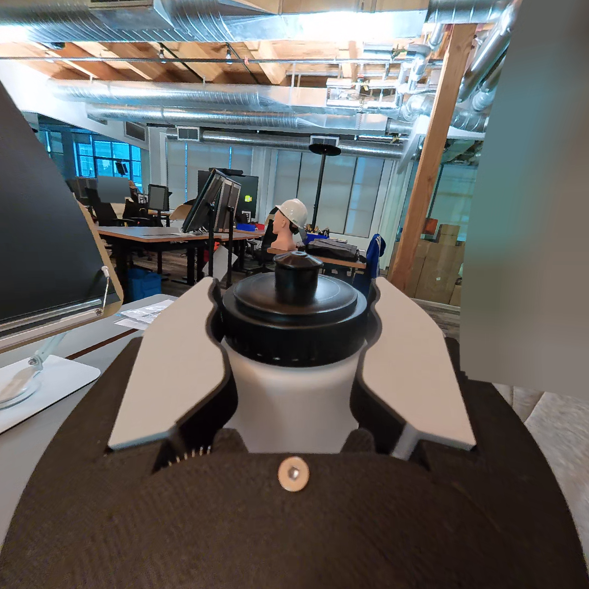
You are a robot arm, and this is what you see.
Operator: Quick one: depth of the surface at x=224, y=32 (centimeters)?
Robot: 244 cm
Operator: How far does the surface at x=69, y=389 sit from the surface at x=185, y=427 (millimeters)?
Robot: 559 mm
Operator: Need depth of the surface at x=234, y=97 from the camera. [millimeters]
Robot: 4537 mm
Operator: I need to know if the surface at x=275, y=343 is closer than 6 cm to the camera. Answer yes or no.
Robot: no
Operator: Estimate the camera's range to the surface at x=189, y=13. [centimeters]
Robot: 230 cm
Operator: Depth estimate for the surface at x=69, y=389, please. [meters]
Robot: 0.46 m
